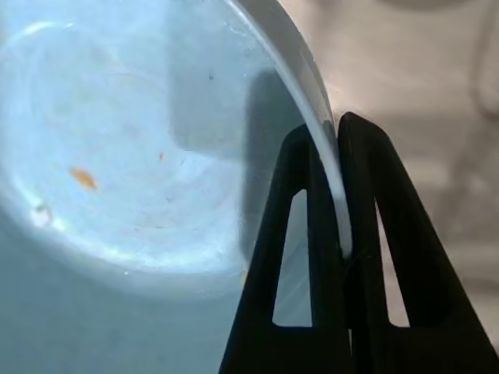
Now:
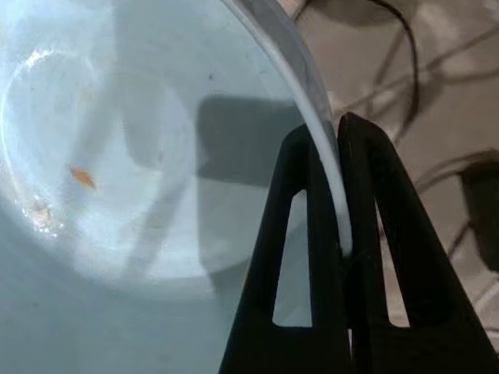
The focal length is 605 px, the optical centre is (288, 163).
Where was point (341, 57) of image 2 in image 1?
out of view
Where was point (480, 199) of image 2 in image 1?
out of view
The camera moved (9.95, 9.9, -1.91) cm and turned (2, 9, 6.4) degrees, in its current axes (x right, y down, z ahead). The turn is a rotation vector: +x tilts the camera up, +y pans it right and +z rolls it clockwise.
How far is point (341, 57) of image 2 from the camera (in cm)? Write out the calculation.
Match in image 1: out of view, so can't triangulate
Estimated depth: about 58.9 cm
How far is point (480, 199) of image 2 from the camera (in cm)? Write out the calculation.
Match in image 1: out of view, so can't triangulate
Estimated depth: about 65.1 cm
